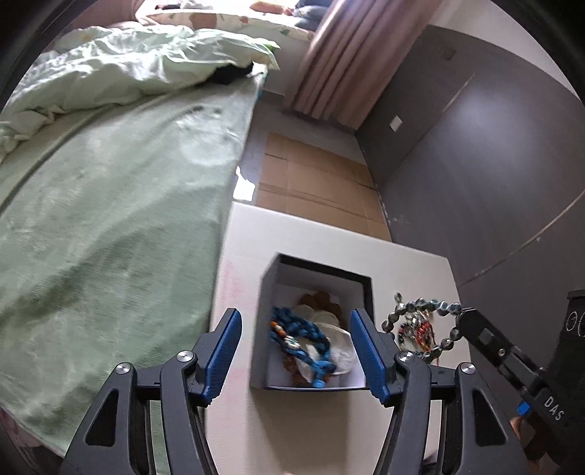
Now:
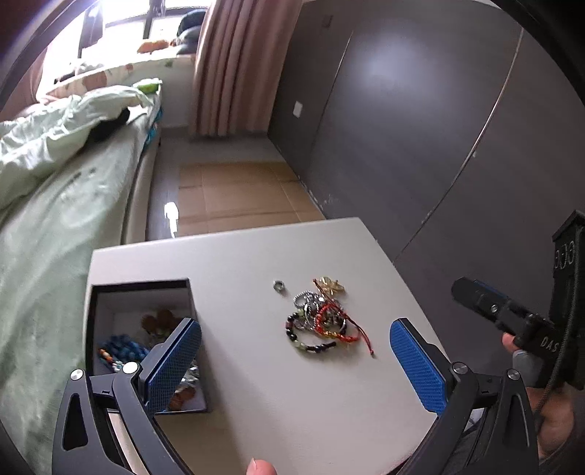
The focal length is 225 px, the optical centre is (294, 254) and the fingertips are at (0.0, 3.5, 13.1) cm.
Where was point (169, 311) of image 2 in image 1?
[329, 295]
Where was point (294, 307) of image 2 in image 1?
[403, 318]
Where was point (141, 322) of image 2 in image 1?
[299, 299]
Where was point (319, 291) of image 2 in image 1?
[422, 310]
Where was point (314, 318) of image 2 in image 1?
[416, 330]
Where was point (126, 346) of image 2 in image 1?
[296, 322]
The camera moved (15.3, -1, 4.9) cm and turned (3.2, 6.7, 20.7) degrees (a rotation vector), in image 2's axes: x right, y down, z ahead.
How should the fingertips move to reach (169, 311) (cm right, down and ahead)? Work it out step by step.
Match in image 1: (329, 295)
Lens distortion: too large to triangulate
Depth ≈ 20.0 cm
Right of the camera ≈ -12.7 cm
Down from the camera ≈ 5.8 cm
From the fingertips = (right, down, depth) - fingertips = (-12.7, 5.8, 20.0) - (0.0, 3.5, 13.1) = (-12.7, 2.3, 6.9) cm
If I closed now, would that point be between the fingertips? no
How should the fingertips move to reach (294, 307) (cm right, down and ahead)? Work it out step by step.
Match in image 1: (403, 318)
Lens distortion: too large to triangulate
Depth ≈ 26.0 cm
Right of the camera ≈ 0.0 cm
Down from the camera ≈ 6.3 cm
From the fingertips = (right, down, depth) - fingertips = (0.0, 6.3, 26.0) - (0.0, 3.5, 13.1) = (0.0, 2.8, 12.9) cm
If I closed now, would that point be between the fingertips? no
